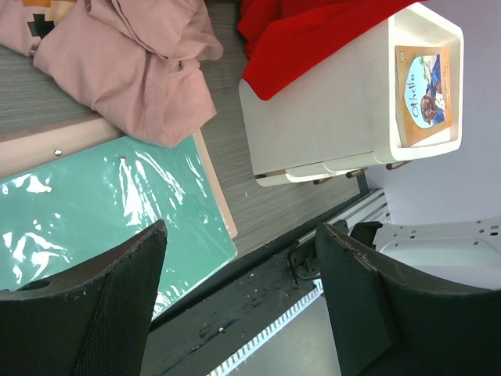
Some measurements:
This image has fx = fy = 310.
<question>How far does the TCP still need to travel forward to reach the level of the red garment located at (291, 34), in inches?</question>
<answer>13.7 in</answer>
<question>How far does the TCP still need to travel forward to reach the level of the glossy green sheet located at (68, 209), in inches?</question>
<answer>4.8 in</answer>
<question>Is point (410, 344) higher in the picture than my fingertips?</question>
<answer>no</answer>
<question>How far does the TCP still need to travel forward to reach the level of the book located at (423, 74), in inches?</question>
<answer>12.8 in</answer>
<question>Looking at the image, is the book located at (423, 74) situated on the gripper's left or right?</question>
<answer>right</answer>
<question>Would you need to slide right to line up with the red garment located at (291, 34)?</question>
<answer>yes</answer>
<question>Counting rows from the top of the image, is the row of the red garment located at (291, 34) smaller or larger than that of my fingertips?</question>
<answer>smaller</answer>
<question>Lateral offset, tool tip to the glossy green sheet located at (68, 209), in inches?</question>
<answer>left by 7.9 in</answer>
